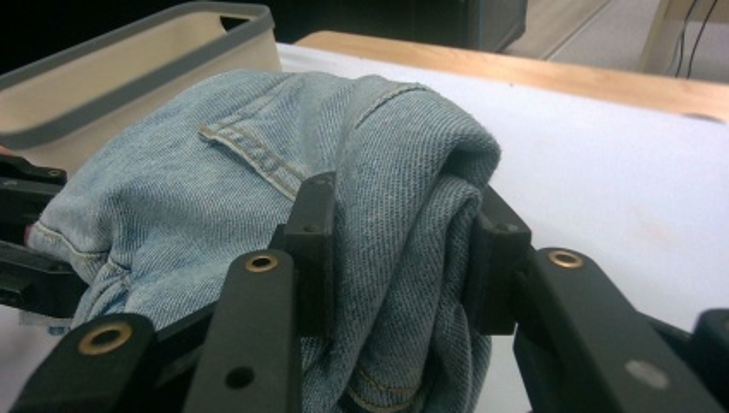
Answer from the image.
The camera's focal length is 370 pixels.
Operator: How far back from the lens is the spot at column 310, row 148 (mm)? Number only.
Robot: 124
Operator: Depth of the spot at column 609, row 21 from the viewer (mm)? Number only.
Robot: 2012
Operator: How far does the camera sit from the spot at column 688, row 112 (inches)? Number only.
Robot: 12.6
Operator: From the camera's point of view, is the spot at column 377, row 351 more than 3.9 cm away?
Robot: yes
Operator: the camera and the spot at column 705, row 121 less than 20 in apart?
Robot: yes
